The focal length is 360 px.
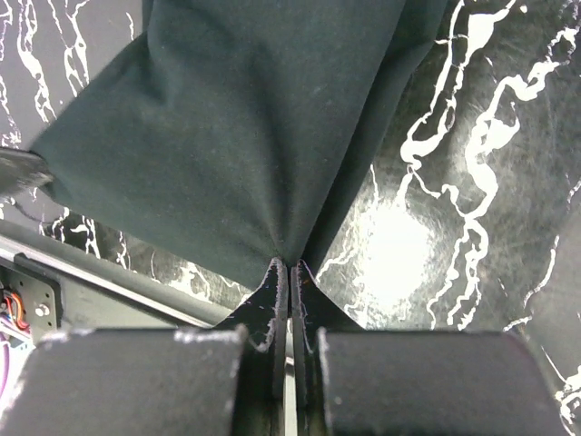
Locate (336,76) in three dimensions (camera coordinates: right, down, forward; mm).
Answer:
(23, -79, 193)

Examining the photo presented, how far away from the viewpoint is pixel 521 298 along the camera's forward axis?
0.240 meters

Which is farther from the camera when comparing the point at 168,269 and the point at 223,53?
the point at 168,269

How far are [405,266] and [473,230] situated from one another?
0.174 feet

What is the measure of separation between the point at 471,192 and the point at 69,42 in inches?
13.50

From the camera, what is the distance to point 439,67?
0.217 meters

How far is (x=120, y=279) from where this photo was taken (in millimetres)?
366

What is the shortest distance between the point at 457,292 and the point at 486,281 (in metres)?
0.021

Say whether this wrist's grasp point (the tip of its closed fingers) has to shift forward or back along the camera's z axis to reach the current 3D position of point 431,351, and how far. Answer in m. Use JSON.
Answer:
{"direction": "back", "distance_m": 0.116}

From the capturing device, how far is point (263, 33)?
210mm

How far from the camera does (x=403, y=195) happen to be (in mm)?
247

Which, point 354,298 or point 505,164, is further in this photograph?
point 354,298

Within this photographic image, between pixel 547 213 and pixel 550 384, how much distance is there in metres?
0.127

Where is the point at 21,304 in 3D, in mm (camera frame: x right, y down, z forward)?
(-324, 98, 417)

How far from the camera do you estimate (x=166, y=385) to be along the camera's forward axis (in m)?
0.031

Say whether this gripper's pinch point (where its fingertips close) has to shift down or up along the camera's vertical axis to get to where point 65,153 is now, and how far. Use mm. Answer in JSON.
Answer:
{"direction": "up", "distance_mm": 56}

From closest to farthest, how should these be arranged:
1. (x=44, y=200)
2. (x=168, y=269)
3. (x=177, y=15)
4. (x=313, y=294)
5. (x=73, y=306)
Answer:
1. (x=313, y=294)
2. (x=177, y=15)
3. (x=168, y=269)
4. (x=44, y=200)
5. (x=73, y=306)

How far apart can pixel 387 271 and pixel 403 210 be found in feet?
0.160

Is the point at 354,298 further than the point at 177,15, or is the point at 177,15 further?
the point at 354,298

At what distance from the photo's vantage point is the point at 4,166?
0.602 ft

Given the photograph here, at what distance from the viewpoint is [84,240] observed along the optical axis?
0.366 m

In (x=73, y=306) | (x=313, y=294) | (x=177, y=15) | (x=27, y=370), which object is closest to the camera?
(x=27, y=370)

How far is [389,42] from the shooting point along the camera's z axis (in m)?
0.201

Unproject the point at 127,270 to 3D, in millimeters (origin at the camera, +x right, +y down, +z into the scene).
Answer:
(-169, 49, 358)

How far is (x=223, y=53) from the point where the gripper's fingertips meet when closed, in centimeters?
13.9

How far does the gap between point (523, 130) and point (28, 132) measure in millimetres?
424

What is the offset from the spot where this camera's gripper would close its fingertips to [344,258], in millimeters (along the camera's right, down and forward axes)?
(41, 9, 126)
